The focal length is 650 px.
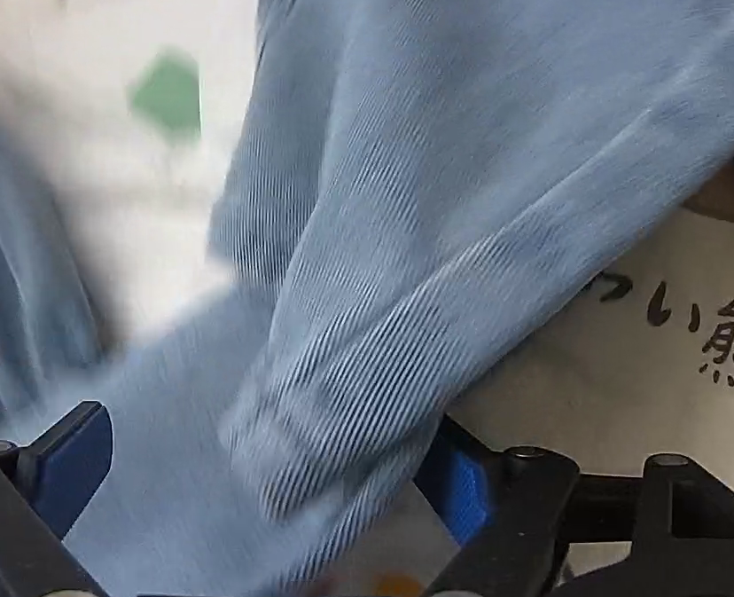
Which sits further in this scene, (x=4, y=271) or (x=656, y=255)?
(x=4, y=271)

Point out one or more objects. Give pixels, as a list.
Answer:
- denim [497,102]

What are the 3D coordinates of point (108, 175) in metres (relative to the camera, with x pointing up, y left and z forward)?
(0.059, 0.122, 0.298)

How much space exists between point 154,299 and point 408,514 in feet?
0.464

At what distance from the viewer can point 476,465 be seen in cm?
10.1

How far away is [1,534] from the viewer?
0.065 metres

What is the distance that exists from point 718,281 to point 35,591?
0.650 feet

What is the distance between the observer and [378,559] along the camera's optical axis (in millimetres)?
219

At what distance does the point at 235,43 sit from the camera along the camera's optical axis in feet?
0.919

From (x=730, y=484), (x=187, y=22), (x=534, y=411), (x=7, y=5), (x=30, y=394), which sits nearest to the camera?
(x=730, y=484)

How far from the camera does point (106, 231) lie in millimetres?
295

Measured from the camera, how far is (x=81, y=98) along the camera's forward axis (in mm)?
313

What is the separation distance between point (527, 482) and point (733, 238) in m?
0.145

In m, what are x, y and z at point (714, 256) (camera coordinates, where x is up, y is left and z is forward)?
(0.012, -0.111, 0.191)

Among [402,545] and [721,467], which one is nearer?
[721,467]

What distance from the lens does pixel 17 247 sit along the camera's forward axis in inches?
10.25

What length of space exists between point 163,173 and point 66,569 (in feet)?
0.803

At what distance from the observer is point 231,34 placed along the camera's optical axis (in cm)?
28.2
